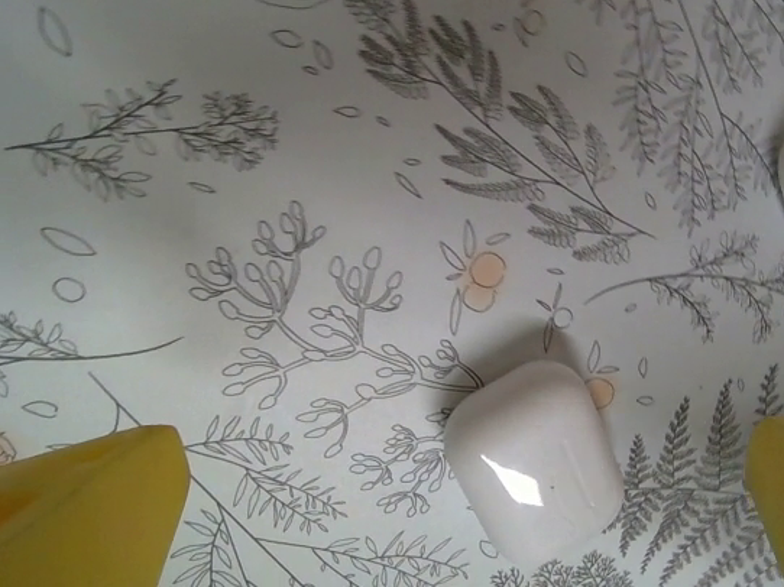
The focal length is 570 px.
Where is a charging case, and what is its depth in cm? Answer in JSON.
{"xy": [530, 456], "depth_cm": 15.2}
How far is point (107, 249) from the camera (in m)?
0.13
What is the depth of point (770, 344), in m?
0.20
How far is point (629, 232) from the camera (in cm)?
17.0
